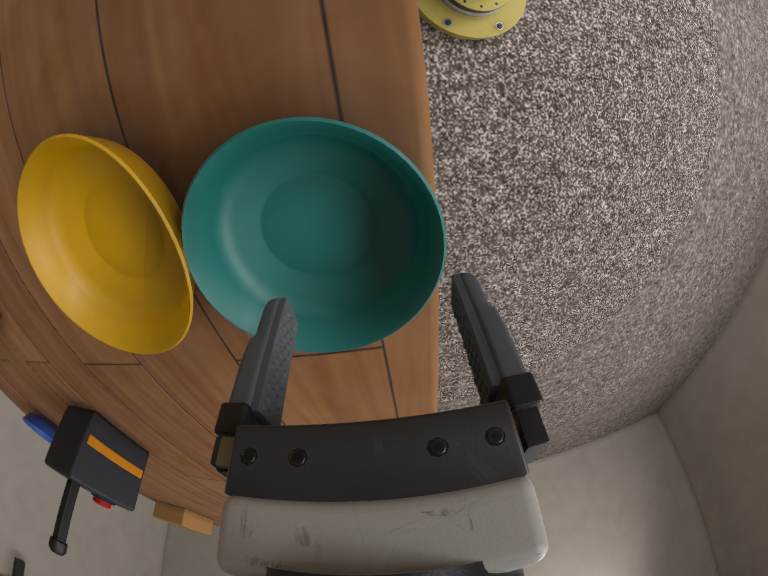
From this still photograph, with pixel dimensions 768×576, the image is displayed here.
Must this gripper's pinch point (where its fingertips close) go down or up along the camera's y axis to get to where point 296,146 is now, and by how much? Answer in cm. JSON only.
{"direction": "up", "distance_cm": 7.7}

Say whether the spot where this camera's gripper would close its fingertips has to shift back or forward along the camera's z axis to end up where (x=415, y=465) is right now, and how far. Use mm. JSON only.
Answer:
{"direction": "back", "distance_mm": 73}

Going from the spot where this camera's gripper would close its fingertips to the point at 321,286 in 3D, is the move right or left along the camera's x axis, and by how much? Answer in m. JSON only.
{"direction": "left", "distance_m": 0.036}

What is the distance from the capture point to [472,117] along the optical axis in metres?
0.834

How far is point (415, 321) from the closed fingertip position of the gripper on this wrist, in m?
0.116

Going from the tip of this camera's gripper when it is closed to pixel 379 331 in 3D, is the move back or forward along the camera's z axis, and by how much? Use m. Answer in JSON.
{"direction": "forward", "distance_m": 0.057}

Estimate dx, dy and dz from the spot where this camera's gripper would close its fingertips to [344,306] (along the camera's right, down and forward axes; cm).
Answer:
(-2.1, 0.7, 7.3)

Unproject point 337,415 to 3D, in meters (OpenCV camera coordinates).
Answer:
(-0.054, 0.147, 0.329)

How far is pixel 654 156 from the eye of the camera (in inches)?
34.32

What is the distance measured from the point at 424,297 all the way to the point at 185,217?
0.134m

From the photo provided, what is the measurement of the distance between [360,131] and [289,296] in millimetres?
124

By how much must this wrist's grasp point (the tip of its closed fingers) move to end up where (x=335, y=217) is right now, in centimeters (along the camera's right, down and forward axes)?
(-2.2, -4.6, 4.3)

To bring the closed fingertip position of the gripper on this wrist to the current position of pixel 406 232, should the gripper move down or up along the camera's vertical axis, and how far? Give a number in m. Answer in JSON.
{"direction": "up", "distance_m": 0.037}

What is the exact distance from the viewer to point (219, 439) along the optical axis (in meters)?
0.073

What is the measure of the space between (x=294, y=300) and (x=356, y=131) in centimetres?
12.4

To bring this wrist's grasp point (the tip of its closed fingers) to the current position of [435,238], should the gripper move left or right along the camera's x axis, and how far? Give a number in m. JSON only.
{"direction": "right", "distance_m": 0.032}

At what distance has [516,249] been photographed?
1.154 m

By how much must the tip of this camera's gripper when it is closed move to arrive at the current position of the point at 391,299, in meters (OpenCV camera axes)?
(0.010, 0.002, 0.060)

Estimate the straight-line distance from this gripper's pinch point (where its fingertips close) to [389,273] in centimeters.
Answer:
6.3

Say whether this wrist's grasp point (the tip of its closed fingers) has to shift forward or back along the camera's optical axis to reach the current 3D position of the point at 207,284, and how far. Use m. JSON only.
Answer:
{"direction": "forward", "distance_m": 0.028}
